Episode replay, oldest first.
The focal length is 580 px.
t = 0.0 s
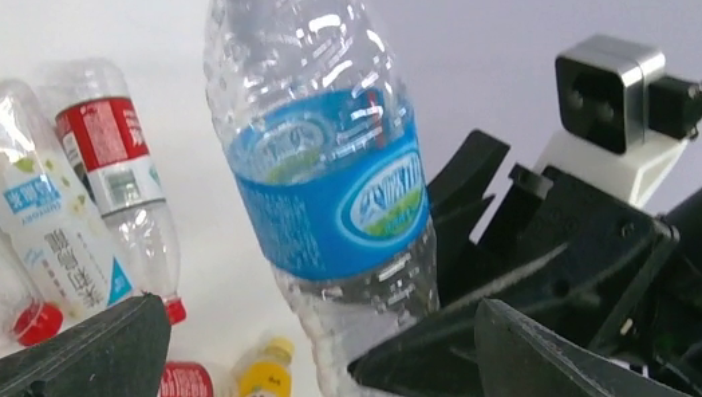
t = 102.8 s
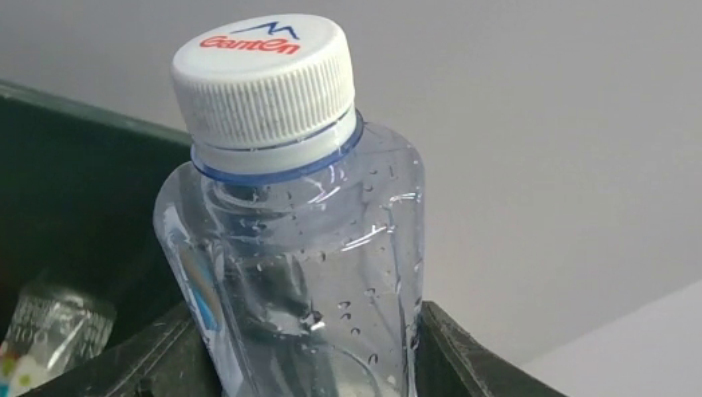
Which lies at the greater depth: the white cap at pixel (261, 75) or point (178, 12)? Point (178, 12)
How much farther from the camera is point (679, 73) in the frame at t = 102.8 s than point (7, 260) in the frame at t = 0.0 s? 12 centimetres
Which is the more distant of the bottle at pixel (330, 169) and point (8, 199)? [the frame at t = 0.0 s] Point (8, 199)
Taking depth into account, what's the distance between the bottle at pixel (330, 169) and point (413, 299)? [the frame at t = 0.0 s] 6 centimetres
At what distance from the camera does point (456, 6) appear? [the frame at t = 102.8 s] 40 centimetres
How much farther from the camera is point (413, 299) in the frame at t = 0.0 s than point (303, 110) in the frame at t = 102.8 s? 12 centimetres
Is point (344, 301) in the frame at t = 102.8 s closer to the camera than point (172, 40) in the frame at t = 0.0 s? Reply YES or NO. YES
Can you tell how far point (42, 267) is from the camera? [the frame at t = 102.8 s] 39 centimetres
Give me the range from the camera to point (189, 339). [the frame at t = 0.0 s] 53 centimetres
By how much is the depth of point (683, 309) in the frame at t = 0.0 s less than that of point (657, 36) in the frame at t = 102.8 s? 19 centimetres
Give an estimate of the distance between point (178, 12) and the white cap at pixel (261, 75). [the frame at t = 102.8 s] 29 centimetres
